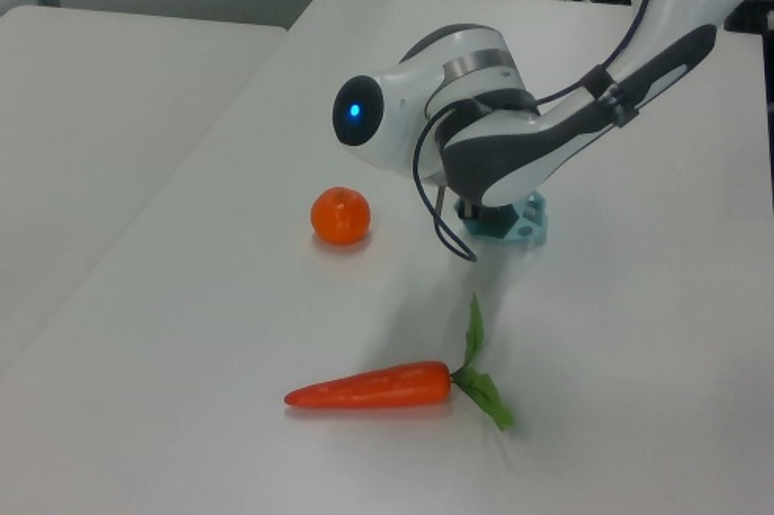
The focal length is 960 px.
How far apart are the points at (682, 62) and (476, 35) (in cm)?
18.3
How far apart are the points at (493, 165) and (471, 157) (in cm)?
2.2
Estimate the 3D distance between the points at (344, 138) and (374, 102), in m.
0.050
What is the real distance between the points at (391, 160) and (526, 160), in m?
0.144
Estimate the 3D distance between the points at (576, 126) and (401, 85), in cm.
16.5
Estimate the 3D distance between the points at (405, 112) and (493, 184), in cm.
11.1
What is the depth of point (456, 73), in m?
0.891
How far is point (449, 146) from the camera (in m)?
0.894
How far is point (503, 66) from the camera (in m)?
0.890
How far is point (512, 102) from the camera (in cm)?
87.2
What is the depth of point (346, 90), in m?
0.928
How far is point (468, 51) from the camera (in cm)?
89.3
